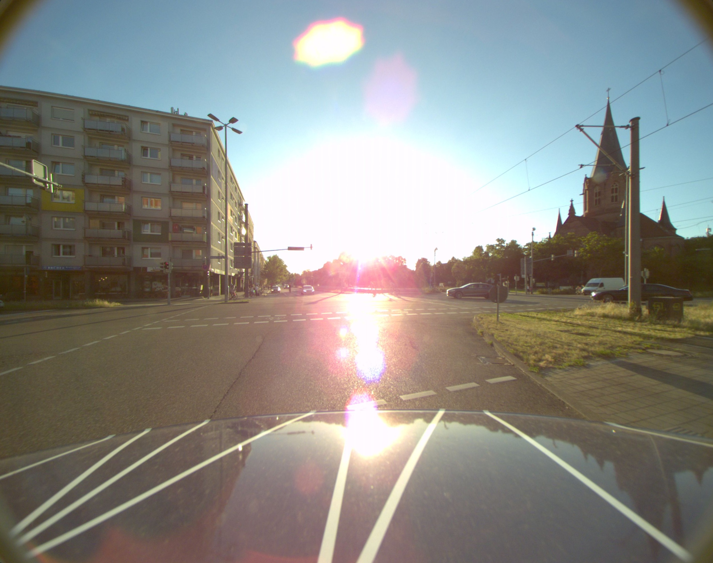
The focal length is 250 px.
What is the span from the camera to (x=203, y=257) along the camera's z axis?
29.8 m

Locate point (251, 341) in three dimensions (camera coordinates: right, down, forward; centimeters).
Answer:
(-301, 161, 704)

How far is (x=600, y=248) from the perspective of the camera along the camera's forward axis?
1905 inches

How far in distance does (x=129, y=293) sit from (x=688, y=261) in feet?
335

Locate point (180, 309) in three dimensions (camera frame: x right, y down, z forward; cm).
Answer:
(-1100, 160, 1550)

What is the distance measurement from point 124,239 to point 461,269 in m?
56.3

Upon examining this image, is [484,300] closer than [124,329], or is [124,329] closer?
[124,329]

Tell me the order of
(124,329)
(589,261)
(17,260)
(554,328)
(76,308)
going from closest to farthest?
(554,328), (124,329), (76,308), (17,260), (589,261)

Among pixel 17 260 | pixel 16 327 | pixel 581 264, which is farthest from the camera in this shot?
pixel 581 264

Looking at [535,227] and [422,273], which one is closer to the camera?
[535,227]

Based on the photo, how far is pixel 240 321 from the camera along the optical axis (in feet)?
34.7

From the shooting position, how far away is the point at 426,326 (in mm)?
8670

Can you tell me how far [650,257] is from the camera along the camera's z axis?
54.9 meters

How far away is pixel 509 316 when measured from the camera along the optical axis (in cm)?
1154

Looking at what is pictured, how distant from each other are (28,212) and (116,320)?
26.7m

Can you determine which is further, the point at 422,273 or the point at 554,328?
the point at 422,273

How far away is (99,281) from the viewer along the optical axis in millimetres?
28695

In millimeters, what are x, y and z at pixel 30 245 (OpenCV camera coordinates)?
(-33124, -3881, 25297)

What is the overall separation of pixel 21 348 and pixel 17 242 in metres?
31.4

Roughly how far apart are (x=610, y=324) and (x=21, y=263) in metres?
44.1

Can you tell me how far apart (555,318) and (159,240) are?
35804mm

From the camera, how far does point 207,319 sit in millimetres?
11290

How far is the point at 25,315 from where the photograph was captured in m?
14.0
